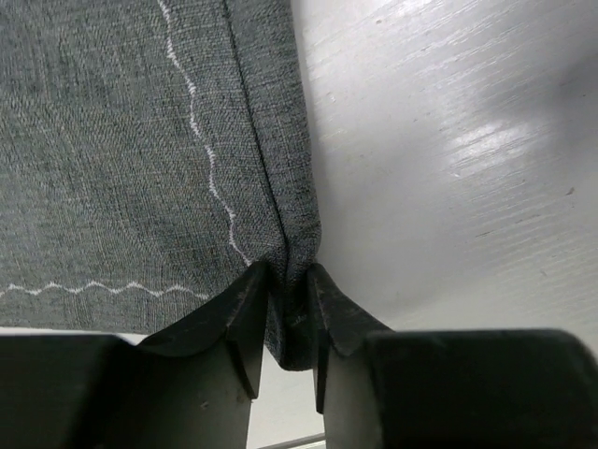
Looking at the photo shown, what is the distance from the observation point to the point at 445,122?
0.393 feet

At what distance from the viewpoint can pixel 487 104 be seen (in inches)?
4.55

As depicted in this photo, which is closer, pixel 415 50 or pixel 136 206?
pixel 415 50

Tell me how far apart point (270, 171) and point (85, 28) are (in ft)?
0.25

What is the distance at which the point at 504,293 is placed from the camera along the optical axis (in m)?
0.14

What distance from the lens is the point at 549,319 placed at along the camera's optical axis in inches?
5.61

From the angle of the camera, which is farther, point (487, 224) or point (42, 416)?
point (487, 224)

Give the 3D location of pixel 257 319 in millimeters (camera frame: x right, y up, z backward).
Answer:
(-15, -30, -123)

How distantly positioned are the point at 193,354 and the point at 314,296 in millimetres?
53

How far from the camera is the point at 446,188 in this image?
12.9 centimetres

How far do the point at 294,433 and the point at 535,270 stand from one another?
141 mm

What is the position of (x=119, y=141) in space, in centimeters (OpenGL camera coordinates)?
(-6.6, 3.2, -13.1)

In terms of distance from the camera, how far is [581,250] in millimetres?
130

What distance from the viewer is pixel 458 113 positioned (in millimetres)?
118

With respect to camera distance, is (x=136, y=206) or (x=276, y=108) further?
(x=136, y=206)

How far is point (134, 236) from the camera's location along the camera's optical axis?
0.483 feet

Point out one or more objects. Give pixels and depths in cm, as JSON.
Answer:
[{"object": "napkin", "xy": [113, 140], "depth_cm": 13.1}]

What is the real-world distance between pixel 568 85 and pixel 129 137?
0.14 meters
